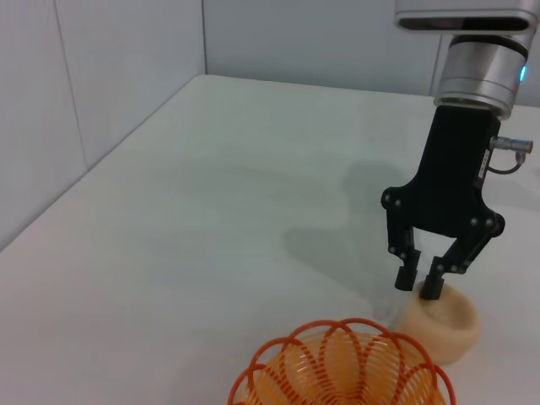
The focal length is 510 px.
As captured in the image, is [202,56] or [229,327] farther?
[202,56]

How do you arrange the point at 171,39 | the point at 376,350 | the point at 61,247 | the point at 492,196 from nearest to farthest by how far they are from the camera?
the point at 376,350 → the point at 61,247 → the point at 492,196 → the point at 171,39

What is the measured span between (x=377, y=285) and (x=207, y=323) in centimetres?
15.3

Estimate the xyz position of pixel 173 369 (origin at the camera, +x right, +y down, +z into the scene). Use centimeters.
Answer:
(-6.5, 11.9, 37.2)

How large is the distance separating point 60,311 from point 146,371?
9.7cm

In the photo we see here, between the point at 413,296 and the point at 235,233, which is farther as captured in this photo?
the point at 235,233

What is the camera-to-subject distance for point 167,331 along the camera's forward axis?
40.3 centimetres

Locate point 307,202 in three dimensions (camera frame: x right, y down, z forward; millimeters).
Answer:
(47, -2, 559)

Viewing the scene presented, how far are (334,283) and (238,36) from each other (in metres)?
0.513

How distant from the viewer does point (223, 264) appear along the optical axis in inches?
18.52

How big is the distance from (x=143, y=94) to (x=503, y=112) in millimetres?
466

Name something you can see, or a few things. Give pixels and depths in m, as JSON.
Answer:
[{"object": "pastry", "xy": [440, 321], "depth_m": 0.373}]

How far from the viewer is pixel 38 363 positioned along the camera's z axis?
374mm

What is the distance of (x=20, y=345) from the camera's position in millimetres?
387

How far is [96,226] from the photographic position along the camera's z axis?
1.676 feet

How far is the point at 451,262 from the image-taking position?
36.6cm

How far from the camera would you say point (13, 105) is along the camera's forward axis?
450 mm

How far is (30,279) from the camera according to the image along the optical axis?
44.6 centimetres
